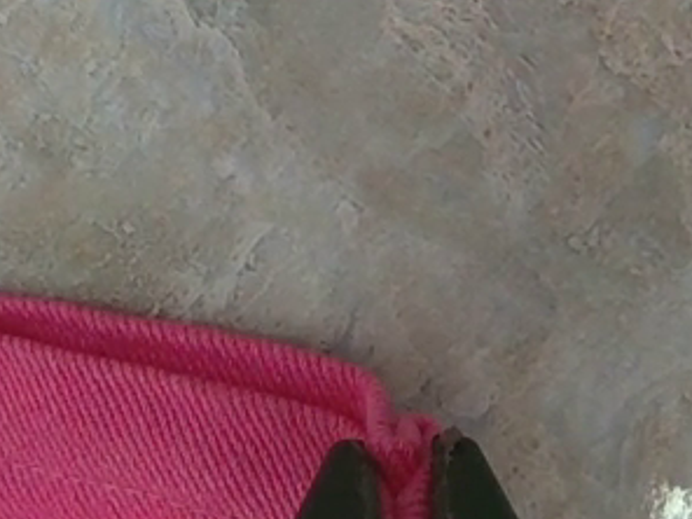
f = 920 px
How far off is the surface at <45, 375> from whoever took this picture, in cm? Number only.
11.5
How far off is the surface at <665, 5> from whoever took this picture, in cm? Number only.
9.2
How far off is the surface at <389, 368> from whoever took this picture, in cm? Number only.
11.1
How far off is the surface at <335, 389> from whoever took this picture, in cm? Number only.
11.0
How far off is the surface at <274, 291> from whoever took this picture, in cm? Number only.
11.1
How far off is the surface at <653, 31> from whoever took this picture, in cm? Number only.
9.3
